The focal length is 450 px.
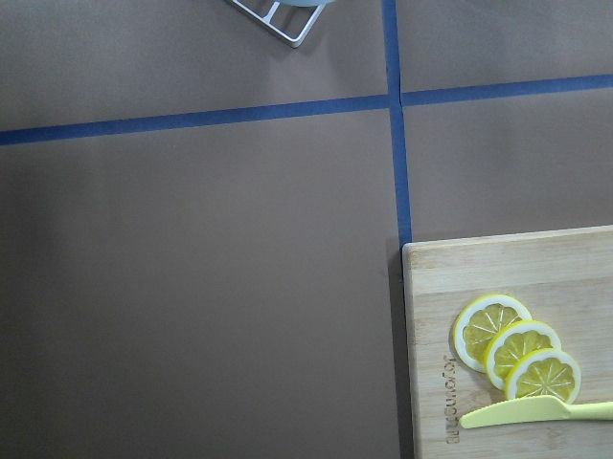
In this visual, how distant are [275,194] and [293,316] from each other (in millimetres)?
95

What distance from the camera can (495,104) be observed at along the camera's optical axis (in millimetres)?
329

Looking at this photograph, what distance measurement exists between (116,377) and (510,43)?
0.39 m

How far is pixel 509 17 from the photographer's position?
0.32 metres

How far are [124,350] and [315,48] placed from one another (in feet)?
0.88

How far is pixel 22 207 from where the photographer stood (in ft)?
1.08

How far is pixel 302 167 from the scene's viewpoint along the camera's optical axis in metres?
0.33

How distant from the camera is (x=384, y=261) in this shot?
13.37 inches

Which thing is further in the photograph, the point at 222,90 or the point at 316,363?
the point at 316,363

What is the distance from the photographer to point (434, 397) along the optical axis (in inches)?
13.29

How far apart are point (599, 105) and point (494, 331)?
7.31 inches

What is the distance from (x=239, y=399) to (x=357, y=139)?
8.67 inches

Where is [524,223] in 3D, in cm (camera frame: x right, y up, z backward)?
(16.5, 0.7, -33.8)

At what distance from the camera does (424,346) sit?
1.092ft

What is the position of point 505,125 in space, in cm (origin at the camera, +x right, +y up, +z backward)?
(14.7, 7.9, -33.1)

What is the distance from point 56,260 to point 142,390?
119 mm

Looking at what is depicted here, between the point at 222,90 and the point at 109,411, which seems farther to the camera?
the point at 109,411

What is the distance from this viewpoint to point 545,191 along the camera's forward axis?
33.6cm

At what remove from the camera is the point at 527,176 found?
1.099 ft

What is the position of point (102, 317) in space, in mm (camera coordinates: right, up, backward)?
(-156, -66, -340)

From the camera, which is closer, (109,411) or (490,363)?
(490,363)
